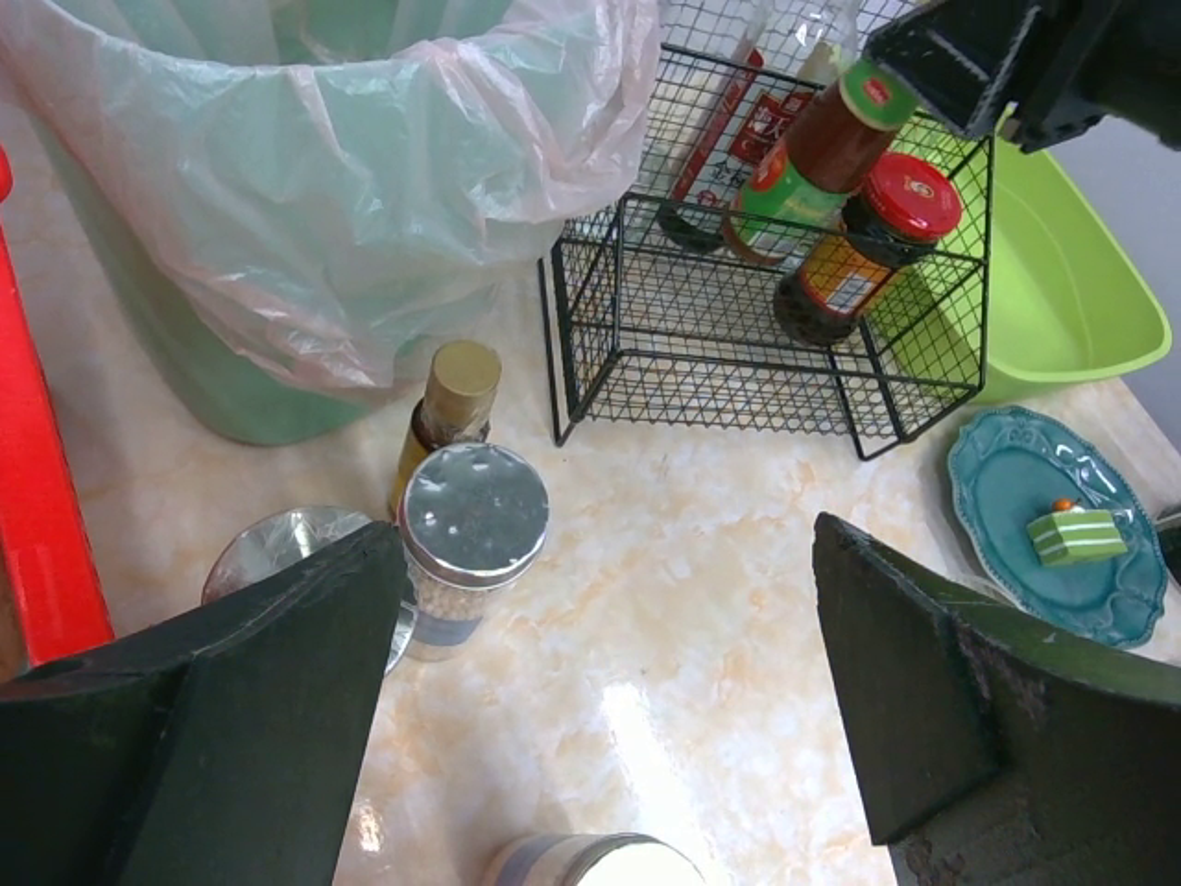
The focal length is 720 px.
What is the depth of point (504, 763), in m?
0.377
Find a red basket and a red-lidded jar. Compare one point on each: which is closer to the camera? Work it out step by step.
Red basket: at (63, 619), depth ≈ 14.6 cm
Red-lidded jar: at (908, 207), depth ≈ 43.1 cm
Depths: 14.6 < 43.1
Closer to the camera: red basket
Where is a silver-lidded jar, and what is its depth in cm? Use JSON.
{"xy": [473, 512], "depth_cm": 27.6}
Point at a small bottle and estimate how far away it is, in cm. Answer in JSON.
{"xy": [453, 414], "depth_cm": 30.9}
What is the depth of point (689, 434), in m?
0.515
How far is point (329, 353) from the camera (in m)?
0.287
